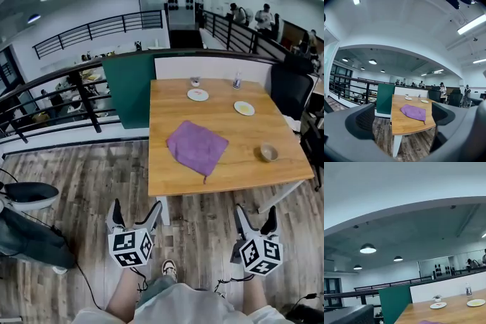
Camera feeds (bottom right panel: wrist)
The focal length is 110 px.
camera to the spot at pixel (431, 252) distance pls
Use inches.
Around 226.4 in.
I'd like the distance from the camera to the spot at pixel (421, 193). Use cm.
Around 165.7 cm.
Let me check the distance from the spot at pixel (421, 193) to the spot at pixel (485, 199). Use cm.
Around 113.0 cm.
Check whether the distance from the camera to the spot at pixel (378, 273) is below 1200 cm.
Yep.
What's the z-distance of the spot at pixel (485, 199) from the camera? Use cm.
Around 146.4 cm.
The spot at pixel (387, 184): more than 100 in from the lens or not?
Nope.
